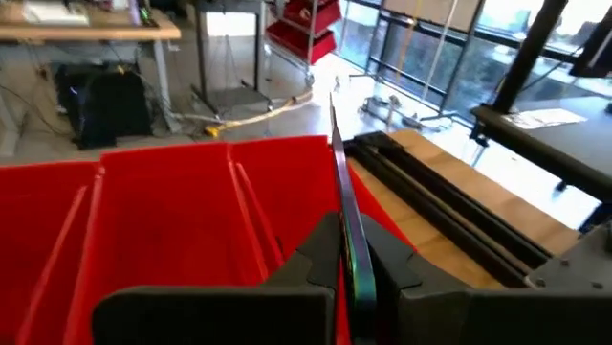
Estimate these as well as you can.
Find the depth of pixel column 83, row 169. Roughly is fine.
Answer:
24 centimeters
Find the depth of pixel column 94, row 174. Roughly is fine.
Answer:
25 centimeters
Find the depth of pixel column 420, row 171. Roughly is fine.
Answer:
47 centimeters
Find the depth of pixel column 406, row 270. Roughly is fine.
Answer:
7 centimeters
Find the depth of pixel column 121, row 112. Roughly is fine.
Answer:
219 centimeters
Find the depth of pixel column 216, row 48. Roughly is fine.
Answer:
297 centimeters
